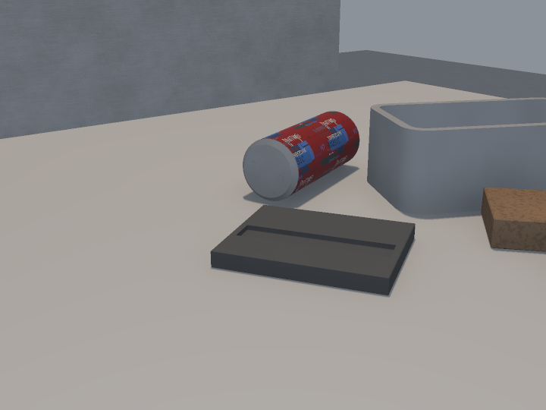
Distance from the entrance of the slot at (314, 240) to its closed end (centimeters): 0.3
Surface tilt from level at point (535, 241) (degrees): 90
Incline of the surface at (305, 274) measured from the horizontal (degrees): 90
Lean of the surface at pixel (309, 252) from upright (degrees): 90
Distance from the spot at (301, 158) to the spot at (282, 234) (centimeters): 9.8
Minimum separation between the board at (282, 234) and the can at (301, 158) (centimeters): 3.5
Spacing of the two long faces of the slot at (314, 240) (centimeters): 2.1
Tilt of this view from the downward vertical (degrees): 70
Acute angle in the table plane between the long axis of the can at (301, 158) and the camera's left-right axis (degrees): 60
